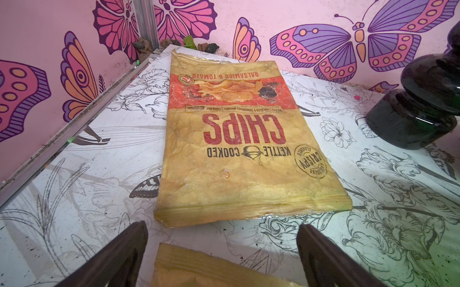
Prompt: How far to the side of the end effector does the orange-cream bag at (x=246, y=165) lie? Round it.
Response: right by 3 cm

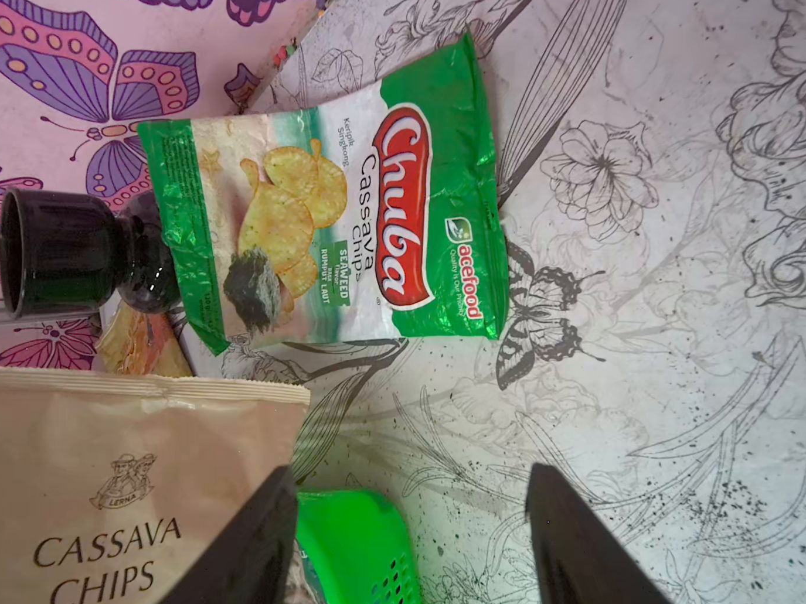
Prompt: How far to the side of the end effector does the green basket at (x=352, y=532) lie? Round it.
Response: left by 4 cm

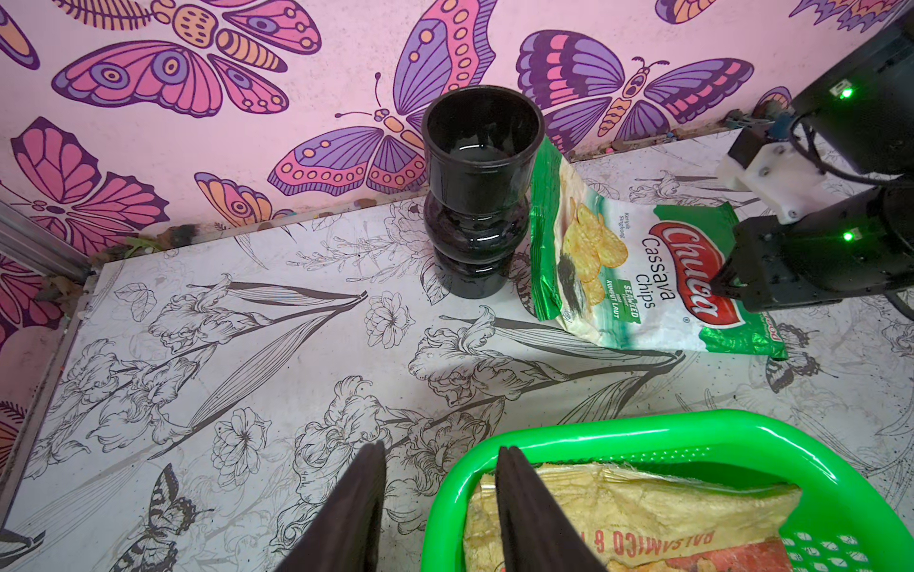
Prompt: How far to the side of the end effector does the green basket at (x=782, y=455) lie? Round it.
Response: right by 21 cm

